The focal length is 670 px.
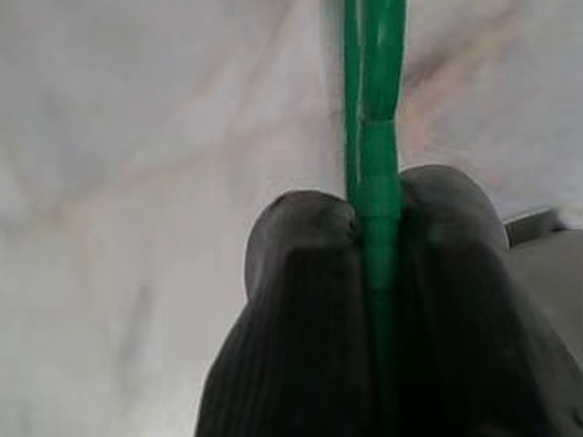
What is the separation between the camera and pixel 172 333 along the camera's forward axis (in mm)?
682

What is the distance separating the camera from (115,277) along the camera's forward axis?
2.263 ft

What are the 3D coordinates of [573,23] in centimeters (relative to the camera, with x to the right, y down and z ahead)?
(26.1, -18.0, 59.0)

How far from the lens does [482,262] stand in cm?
6.9

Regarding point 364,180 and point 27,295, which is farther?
point 27,295

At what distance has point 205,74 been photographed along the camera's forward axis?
657 mm

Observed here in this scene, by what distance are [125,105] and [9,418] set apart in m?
0.350

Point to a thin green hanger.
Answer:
[372, 95]

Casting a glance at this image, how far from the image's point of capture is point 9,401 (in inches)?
28.44

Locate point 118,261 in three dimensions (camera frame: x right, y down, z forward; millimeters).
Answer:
(-174, 42, 688)

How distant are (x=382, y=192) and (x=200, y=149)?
1.942 feet

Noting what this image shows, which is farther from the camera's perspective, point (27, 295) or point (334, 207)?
point (27, 295)

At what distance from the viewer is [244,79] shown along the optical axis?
65.0 centimetres

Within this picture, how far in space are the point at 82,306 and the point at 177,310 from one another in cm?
10.2

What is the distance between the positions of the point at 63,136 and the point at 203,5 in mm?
198

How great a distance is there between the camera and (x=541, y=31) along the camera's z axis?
59.6 cm

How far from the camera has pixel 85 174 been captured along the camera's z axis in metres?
0.689
